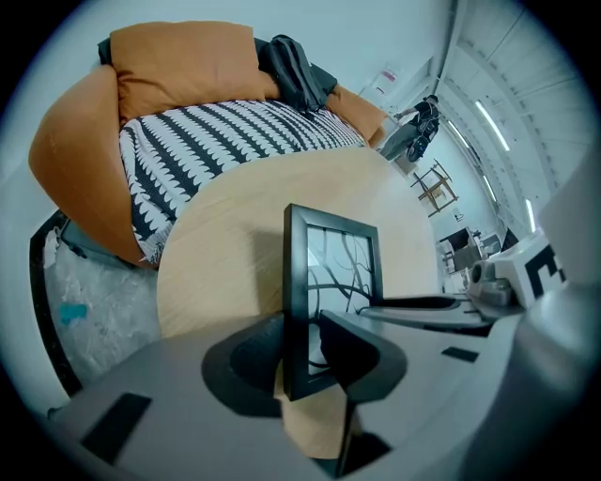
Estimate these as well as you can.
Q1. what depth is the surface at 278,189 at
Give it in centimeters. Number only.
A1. 16.9

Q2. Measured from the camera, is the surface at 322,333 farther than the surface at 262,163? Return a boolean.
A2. false

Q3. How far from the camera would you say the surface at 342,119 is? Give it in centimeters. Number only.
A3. 87.8

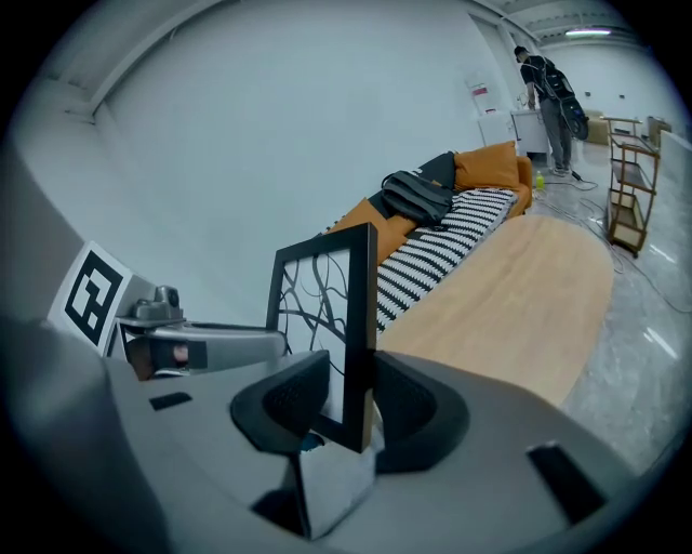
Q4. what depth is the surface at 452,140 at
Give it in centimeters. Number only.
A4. 107.5

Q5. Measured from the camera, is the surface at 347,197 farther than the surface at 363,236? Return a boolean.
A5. true

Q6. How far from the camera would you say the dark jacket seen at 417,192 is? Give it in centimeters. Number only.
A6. 94.2

